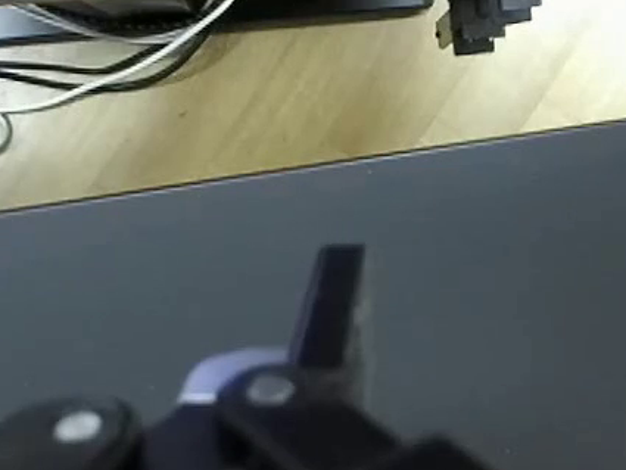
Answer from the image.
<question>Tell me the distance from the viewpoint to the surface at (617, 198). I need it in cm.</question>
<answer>Roughly 31.4 centimetres.</answer>
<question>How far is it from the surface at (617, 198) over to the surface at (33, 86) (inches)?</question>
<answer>Roughly 36.7 inches.</answer>
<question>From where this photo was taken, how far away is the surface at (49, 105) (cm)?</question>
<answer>Roughly 114.5 centimetres.</answer>
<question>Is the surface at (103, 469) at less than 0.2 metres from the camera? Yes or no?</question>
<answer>Yes.</answer>
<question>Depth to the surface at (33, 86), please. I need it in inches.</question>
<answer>Roughly 45.5 inches.</answer>
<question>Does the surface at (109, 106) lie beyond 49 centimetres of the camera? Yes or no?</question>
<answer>Yes.</answer>
